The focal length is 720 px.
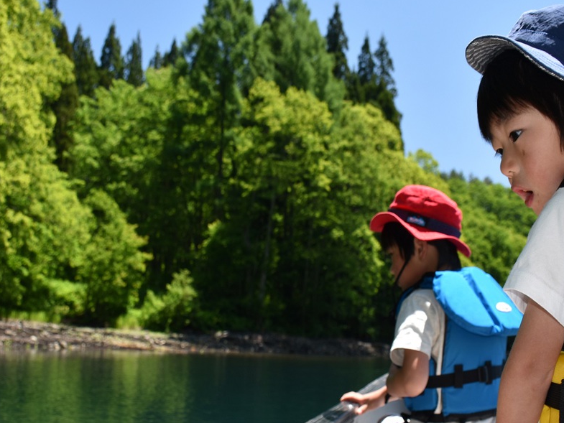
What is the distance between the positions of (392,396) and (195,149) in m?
34.7

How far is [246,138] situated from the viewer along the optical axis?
35.6m

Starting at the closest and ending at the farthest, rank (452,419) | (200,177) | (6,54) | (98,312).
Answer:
1. (452,419)
2. (6,54)
3. (98,312)
4. (200,177)

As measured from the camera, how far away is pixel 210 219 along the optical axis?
37.7 meters

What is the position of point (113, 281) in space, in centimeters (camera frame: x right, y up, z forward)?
(-704, -294, 2984)

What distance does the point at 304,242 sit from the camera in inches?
1410

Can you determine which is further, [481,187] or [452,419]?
[481,187]

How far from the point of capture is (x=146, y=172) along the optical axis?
125 feet

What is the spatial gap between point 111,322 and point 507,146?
96.4 feet

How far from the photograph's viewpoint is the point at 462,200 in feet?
158

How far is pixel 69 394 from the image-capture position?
38.4 feet

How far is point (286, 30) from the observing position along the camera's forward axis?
132ft

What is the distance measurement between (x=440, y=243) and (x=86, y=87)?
187ft

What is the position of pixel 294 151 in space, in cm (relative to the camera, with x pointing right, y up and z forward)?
(57, 278, 3346)

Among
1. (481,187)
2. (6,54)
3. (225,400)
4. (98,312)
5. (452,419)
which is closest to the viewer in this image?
(452,419)

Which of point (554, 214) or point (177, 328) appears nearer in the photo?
point (554, 214)

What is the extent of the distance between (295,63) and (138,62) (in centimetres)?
3784

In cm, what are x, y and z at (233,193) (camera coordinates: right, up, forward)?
(-239, 88, 3516)

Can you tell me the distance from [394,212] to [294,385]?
45.6ft

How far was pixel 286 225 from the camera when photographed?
35.8 m

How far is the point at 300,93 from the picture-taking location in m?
34.1

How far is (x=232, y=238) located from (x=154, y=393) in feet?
69.8

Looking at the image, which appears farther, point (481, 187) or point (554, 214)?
point (481, 187)
